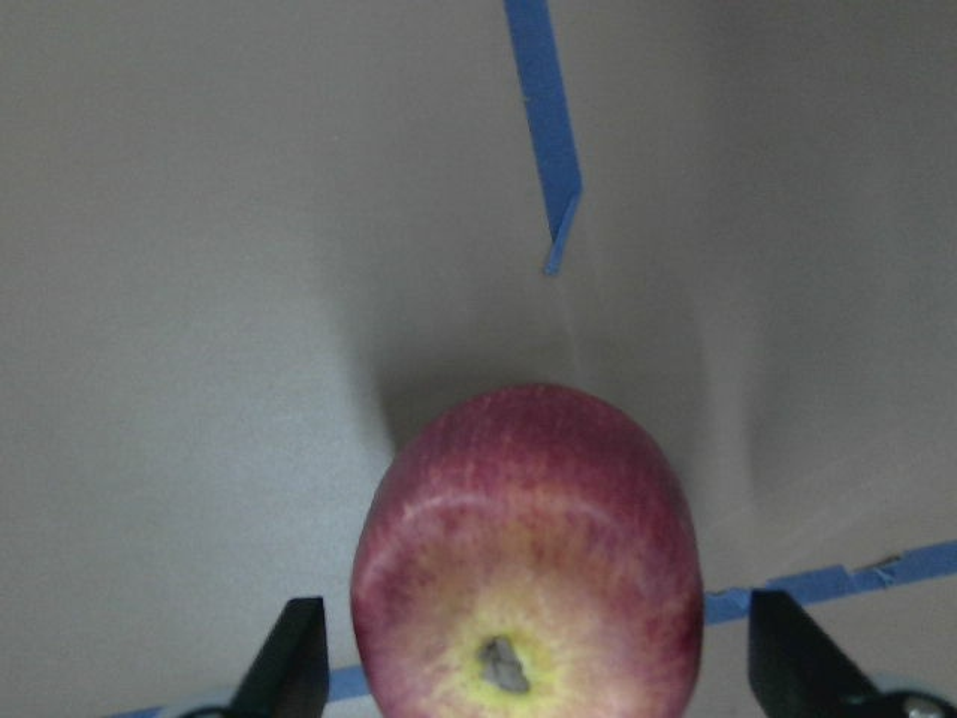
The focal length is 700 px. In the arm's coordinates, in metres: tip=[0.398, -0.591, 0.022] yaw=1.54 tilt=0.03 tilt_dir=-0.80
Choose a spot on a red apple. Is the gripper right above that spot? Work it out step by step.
Red apple: pixel (527, 575)
Where the gripper would land: (532, 609)
Error right in the picture: about -0.002 m
Error up in the picture: about 0.025 m
Picture right, in the arm's axes = (cos(yaw), sin(yaw)) = (cos(1.54), sin(1.54)) = (0.031, 1.000)
Picture up, in the arm's axes = (-sin(yaw), cos(yaw)) = (-1.000, 0.031)
Move = error right * picture right + error up * picture up = -0.002 * (0.031, 1.000) + 0.025 * (-1.000, 0.031) = (-0.025, -0.001) m
New position = tip + move = (0.398, -0.591) + (-0.025, -0.001) = (0.373, -0.592) m
Distance to move = sqrt((-0.025)^2 + (-0.001)^2) = 0.025 m
Lined up (within 0.02 m)? 0.025 >= 0.02, so no
